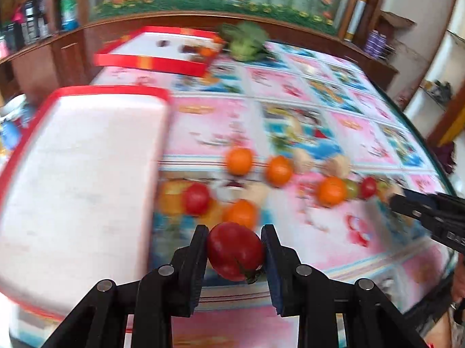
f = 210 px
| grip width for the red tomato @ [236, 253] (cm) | 3 |
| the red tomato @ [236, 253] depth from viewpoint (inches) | 4 |
